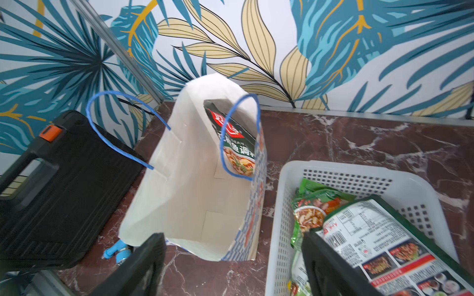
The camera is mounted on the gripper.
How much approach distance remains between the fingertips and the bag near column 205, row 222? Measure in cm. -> 26.7 centimetres.
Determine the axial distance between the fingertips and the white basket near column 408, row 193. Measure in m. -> 0.187 metres.
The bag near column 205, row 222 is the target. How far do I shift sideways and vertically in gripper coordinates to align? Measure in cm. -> Left by 8.1 centimetres and down by 30.4 centimetres.
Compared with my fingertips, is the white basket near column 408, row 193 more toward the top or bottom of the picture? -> Top.
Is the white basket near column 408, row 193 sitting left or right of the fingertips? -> Right.
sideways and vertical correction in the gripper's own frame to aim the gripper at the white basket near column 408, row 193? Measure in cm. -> Right by 33.6 centimetres and down by 13.2 centimetres.
